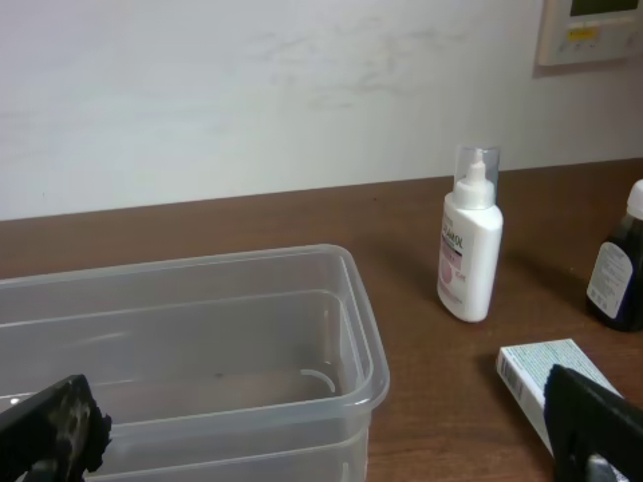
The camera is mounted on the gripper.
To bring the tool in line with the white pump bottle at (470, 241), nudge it right.
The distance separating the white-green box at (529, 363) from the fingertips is 9.5 in.
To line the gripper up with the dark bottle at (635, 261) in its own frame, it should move 9.3 in to the right and 2.8 in down.
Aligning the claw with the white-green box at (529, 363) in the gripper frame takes 5.8 in to the right and 4.7 in down.
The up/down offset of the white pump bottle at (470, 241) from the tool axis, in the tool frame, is 2.5 in down.
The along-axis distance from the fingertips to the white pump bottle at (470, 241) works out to 8.6 in.
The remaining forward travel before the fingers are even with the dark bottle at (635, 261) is 8.0 in.
